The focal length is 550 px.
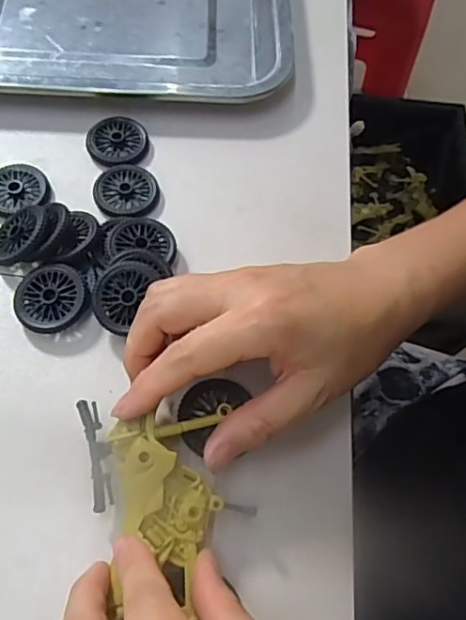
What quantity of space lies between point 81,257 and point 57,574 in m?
0.156

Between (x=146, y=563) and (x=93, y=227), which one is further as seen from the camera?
(x=93, y=227)

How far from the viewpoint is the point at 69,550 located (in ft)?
0.781

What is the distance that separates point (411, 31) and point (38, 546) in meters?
1.045

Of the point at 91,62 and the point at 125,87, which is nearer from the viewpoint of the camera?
the point at 125,87

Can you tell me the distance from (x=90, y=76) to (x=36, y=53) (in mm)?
44

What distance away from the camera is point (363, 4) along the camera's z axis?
3.100 feet

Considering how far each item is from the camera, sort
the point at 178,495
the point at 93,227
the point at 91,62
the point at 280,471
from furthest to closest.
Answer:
the point at 91,62
the point at 93,227
the point at 280,471
the point at 178,495

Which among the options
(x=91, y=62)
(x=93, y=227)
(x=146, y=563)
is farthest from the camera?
(x=91, y=62)

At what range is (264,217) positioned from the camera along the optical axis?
33.2 cm

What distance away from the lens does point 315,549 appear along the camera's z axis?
24.9cm

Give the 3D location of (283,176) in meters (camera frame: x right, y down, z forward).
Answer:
(0.030, -0.084, 0.346)

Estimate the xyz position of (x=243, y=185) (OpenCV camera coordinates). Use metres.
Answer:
(0.005, -0.078, 0.341)

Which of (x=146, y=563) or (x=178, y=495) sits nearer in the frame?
(x=146, y=563)

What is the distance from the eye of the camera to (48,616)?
22.5 centimetres

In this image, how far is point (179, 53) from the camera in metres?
0.390

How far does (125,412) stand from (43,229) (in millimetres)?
117

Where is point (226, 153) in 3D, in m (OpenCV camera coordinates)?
(-0.005, -0.101, 0.352)

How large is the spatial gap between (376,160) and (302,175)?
791 millimetres

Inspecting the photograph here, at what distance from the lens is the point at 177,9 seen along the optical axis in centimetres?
40.7

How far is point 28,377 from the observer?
0.888 feet

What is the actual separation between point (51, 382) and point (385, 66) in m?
1.046

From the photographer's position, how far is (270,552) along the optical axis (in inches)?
9.70
